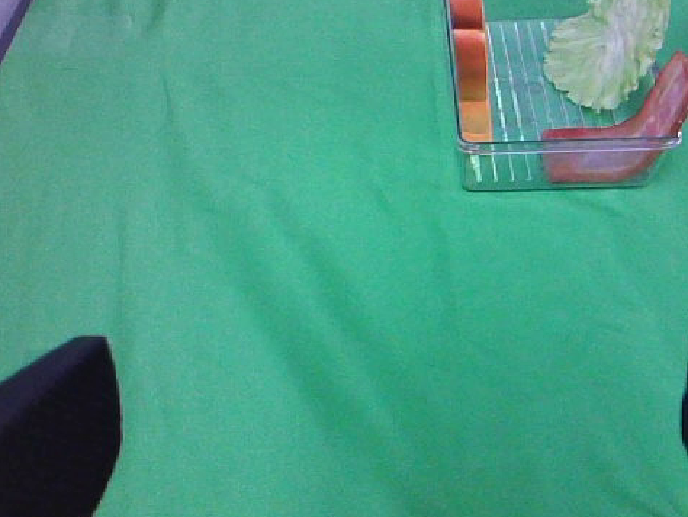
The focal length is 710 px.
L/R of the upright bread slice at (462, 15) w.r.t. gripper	Right.
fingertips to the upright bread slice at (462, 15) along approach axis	32.0cm.
